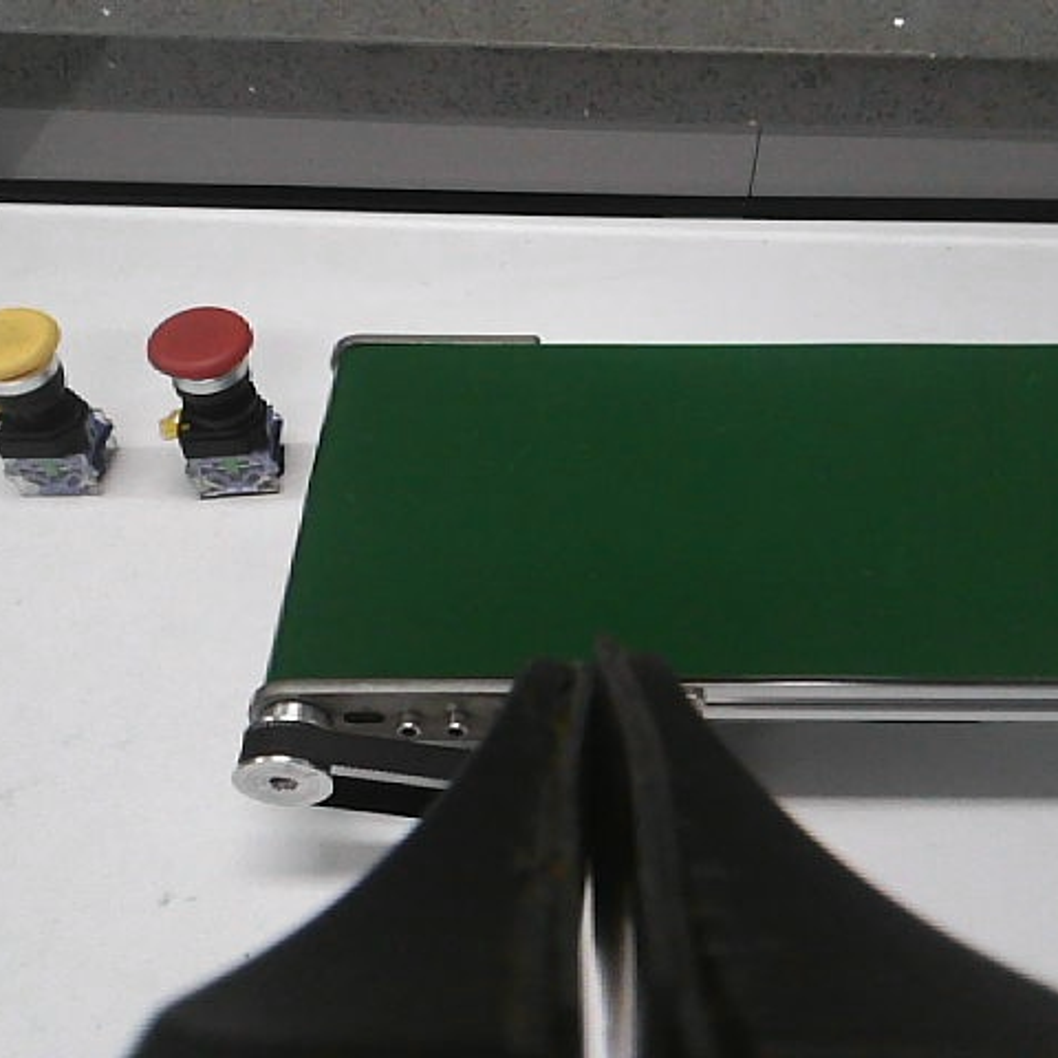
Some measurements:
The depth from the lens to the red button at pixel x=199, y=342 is 41.0 centimeters.
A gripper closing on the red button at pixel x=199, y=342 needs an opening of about 3.7 centimeters.
